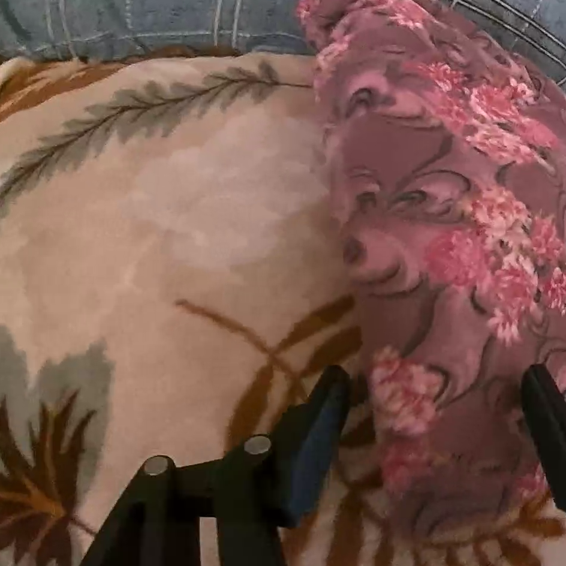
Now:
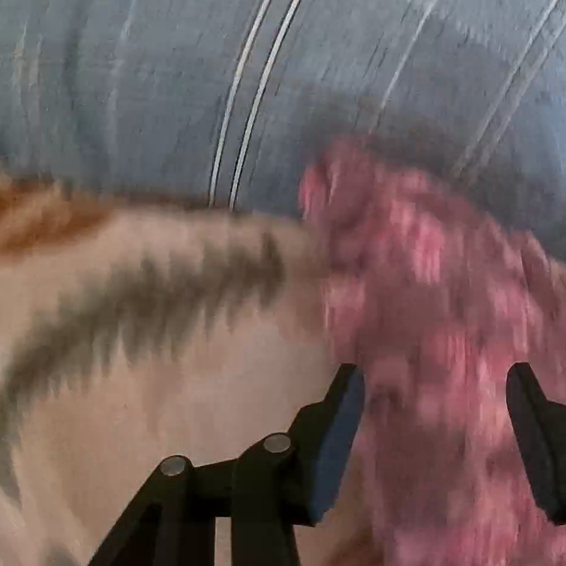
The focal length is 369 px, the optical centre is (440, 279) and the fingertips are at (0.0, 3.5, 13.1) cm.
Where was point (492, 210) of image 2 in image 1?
[481, 27]
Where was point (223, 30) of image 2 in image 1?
out of view
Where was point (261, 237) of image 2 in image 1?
[259, 64]
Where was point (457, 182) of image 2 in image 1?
[441, 5]
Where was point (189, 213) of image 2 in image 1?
[193, 57]
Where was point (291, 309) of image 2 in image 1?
[285, 101]
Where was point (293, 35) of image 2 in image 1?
out of view
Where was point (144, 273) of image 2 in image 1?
[147, 88]
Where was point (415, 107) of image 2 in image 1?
out of view
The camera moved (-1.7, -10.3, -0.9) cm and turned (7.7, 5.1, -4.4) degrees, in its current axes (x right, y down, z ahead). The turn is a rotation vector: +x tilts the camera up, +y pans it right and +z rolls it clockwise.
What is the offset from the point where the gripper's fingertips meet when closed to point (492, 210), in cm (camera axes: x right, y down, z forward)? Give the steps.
Same point in image 1: (481, 27)
Lens distortion: too large to triangulate
Estimated depth ≈ 27.7 cm
Right of the camera ≈ 4.0 cm
Down from the camera ≈ -5.3 cm
From the fingertips = (right, down, depth) - fingertips = (4.0, -5.3, 27.7) - (0.0, 3.5, 13.1) = (4.0, -8.8, 14.6) cm
Between the fingers? no
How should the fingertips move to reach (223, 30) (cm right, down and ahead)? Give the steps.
Same point in image 1: out of view, so can't triangulate
Estimated depth ≈ 11.9 cm
Right of the camera ≈ -10.0 cm
Down from the camera ≈ -11.5 cm
From the fingertips = (right, down, depth) - fingertips = (-10.0, -11.5, 11.9) - (0.0, 3.5, 13.1) = (-10.0, -15.0, -1.2) cm
Between the fingers? no
